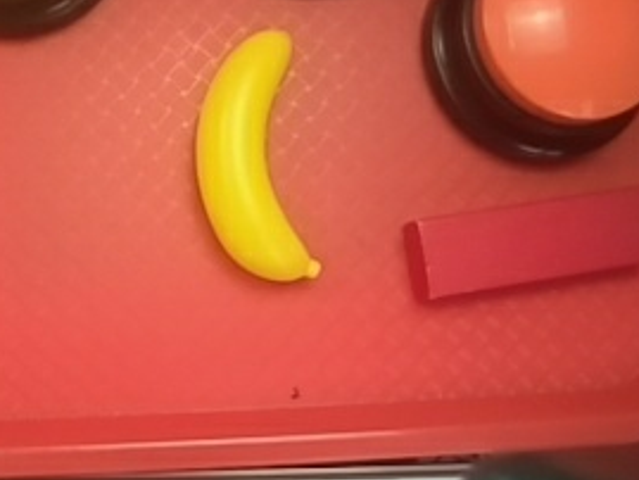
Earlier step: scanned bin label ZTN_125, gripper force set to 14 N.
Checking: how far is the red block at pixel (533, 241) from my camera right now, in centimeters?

31.6 centimetres

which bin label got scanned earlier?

The scanned bin label was ZTN_125.

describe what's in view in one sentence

A yellow toy banana lies on a red textured tray, with a red block and an orange dome button in a black base to its right.

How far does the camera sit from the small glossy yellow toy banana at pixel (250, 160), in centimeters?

29.1 centimetres

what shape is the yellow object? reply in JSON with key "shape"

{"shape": "curved crescent"}

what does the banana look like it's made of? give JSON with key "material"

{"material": "plastic"}

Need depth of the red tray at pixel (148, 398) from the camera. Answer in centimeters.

29.2 centimetres

